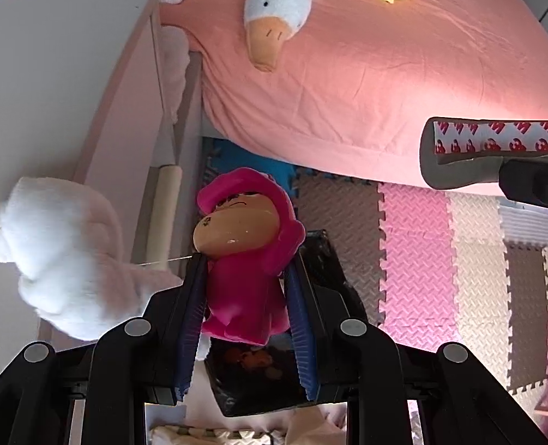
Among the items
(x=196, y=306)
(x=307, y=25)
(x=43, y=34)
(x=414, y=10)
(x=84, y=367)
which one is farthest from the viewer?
(x=414, y=10)

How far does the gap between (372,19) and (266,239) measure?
0.832 m

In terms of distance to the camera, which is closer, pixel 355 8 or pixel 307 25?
pixel 307 25

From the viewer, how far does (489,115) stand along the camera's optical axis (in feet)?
2.474

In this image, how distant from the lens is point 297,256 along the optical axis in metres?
0.115

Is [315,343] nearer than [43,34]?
Yes

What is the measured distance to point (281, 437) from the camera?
2.524ft

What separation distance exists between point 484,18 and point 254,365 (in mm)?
1365

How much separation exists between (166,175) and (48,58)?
33.1 cm

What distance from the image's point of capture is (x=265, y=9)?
0.552 metres

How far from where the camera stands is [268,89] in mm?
712

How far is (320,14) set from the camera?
0.676 meters

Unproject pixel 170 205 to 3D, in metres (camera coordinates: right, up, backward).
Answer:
(-0.159, 0.025, -0.503)

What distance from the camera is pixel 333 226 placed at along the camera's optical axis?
3.316ft

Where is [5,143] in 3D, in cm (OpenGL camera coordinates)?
(-17.2, 4.7, -16.1)

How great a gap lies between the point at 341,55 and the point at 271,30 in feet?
0.593

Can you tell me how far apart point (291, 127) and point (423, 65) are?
1.241 feet

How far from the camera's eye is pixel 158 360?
0.072 m

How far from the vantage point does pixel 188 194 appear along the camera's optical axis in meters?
0.727

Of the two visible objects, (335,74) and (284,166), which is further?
(284,166)

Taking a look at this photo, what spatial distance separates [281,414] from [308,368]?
0.884m

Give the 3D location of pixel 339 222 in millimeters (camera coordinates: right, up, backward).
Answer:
(200, -2, -1018)

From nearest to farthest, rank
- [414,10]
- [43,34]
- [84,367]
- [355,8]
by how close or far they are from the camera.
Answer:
[84,367]
[43,34]
[355,8]
[414,10]
